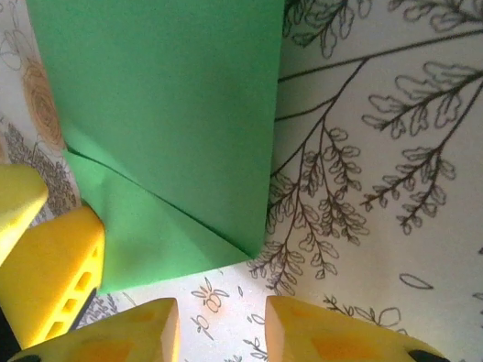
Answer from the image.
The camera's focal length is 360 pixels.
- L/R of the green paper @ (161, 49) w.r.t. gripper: left
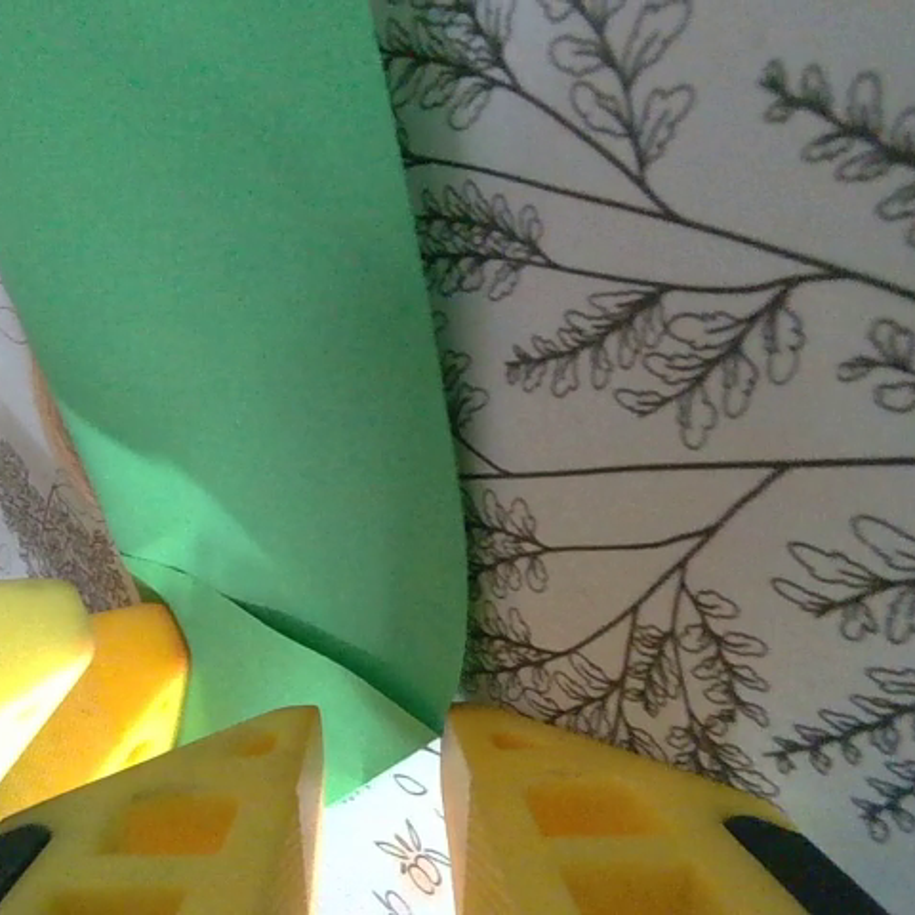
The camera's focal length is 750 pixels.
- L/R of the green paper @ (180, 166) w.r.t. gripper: left
